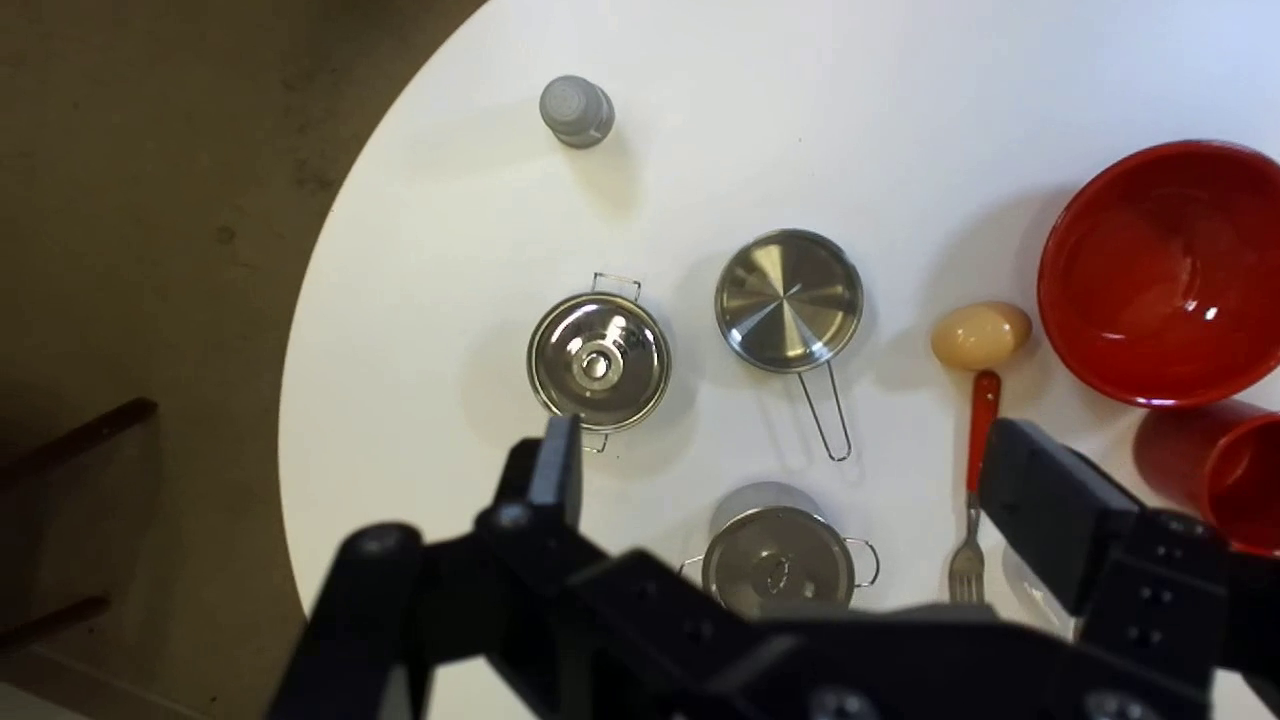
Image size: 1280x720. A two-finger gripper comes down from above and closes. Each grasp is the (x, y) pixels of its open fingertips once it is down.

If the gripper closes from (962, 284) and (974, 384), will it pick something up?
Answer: Yes

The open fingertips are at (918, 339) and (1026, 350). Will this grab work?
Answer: No

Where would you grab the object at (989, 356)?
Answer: [[964, 395], [975, 272]]

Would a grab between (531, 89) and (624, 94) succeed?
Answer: Yes

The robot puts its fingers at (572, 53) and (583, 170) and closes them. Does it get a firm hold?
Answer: Yes

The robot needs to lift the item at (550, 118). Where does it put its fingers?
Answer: [[547, 148], [609, 78]]

